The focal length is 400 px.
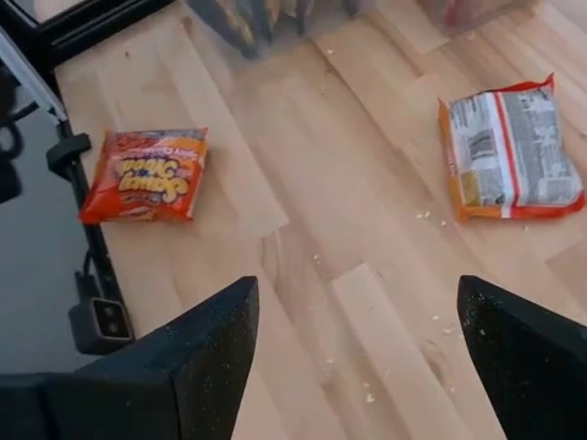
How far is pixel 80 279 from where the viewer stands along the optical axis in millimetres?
420

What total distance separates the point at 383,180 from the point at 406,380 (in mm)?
199

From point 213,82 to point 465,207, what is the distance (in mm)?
356

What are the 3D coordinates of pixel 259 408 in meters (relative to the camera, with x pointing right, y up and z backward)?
(-0.030, -0.171, -0.362)

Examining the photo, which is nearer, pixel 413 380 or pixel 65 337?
pixel 413 380

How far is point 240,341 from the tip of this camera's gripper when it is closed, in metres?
0.037

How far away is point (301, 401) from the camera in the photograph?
355mm

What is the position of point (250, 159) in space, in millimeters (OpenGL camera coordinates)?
(-49, 70, -469)

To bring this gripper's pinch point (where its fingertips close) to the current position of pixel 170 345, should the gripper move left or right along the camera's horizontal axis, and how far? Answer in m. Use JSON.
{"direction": "left", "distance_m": 0.040}

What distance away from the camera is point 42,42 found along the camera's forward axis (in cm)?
60.9

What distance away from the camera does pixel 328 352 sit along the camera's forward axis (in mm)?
365

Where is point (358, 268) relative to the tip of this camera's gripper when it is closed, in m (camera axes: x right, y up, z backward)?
(0.046, -0.028, -0.280)

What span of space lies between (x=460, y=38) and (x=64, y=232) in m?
0.528

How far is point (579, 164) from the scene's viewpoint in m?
0.370

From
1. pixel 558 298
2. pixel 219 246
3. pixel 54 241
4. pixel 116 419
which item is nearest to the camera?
pixel 116 419

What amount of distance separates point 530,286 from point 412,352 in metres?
0.122

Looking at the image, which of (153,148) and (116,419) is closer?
(116,419)

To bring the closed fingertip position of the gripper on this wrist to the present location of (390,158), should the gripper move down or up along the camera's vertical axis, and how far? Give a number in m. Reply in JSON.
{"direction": "up", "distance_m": 0.086}

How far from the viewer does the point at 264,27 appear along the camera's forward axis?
495 mm

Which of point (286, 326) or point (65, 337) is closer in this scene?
point (286, 326)

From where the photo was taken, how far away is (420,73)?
45.6cm

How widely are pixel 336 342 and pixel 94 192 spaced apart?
1.009ft

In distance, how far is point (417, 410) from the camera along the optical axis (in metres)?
0.328

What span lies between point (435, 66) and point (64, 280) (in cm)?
49.3

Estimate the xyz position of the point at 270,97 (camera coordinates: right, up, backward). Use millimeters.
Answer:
(-27, 152, -497)

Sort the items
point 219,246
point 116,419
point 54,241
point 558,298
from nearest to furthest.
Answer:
point 116,419
point 558,298
point 219,246
point 54,241

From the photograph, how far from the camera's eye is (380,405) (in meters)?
0.336
